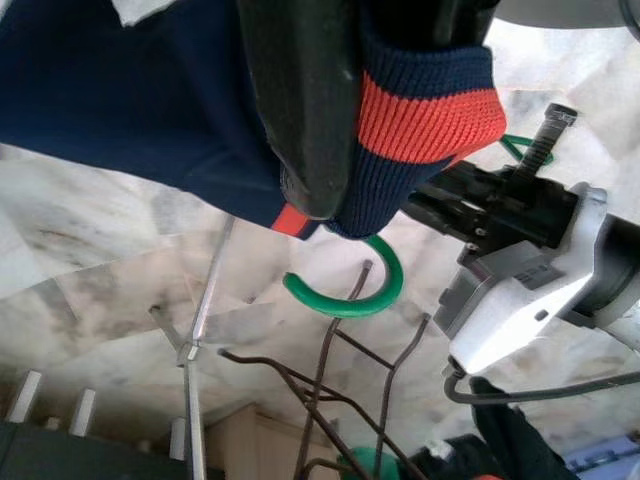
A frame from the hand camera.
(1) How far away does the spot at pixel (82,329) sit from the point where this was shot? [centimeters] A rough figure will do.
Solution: 115 centimeters
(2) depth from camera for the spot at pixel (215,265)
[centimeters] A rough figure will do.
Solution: 95 centimeters
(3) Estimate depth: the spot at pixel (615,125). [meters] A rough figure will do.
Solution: 1.18 meters
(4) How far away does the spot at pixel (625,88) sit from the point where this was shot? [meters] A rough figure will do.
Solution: 1.10 meters
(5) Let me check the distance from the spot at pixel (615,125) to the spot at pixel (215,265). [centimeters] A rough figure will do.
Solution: 122 centimeters
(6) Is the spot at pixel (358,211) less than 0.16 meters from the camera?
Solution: Yes
